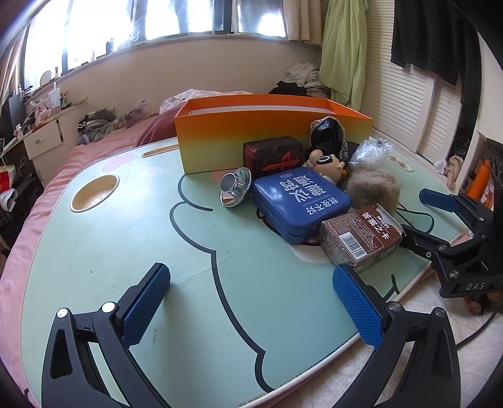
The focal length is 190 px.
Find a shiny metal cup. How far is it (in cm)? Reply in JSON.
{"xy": [234, 189], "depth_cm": 15.8}
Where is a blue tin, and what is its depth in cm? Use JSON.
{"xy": [298, 201], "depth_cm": 14.1}
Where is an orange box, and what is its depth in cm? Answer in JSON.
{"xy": [267, 135], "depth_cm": 19.2}
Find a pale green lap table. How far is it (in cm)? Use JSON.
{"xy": [126, 251], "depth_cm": 12.6}
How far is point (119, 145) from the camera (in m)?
0.81
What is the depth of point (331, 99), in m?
1.08
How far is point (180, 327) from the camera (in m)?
0.09
